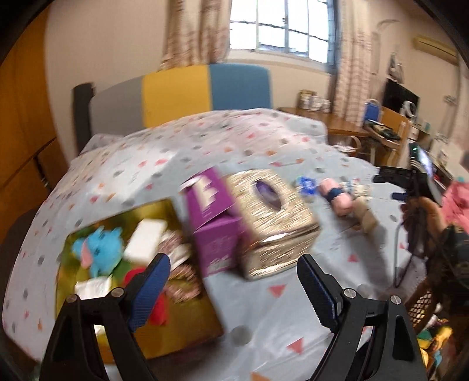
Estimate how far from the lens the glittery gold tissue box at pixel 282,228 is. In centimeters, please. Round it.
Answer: It's roughly 23 cm from the lens.
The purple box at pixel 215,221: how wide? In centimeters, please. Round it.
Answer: That'd be about 6 cm.
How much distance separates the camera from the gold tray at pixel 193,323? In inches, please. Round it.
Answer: 9 in or so.
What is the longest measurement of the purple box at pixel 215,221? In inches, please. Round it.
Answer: Best guess, 6 in.
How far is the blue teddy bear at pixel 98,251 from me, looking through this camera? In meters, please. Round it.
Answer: I'd say 0.24 m.
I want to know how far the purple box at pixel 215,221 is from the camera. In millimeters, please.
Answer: Around 218 mm.
